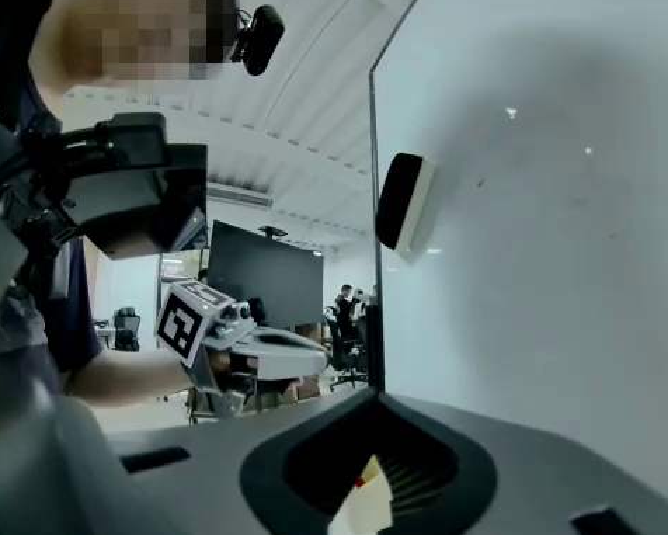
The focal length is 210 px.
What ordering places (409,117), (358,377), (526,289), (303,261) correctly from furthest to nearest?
(358,377)
(303,261)
(409,117)
(526,289)

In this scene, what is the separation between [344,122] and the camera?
1.937 m

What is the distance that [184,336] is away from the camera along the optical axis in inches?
8.00

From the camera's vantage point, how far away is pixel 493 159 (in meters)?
0.132

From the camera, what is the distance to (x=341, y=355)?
2.689 metres

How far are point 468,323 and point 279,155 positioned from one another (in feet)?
8.239

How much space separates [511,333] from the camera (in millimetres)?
111

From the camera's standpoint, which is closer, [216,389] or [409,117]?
[216,389]

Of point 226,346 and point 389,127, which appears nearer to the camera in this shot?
point 226,346

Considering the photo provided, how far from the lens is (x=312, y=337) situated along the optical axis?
2.205 metres

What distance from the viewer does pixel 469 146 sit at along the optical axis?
0.512 ft

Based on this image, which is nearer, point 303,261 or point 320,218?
point 303,261

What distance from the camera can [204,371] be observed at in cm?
20.0

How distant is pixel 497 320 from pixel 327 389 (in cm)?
309.6

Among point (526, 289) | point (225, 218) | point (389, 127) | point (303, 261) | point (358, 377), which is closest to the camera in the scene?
point (526, 289)

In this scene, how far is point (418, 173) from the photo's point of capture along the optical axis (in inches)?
7.89

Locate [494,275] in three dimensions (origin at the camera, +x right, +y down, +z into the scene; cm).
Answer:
(12.0, 0.5, 13.0)

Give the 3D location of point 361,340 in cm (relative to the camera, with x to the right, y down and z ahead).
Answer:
(37.3, 105.2, 291.5)

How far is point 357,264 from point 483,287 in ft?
15.845

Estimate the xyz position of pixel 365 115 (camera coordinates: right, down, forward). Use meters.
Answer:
(0.251, -1.485, 1.825)

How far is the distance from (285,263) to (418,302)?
5.564 feet

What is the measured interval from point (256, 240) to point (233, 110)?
4.489 ft

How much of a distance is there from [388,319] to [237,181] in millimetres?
3351
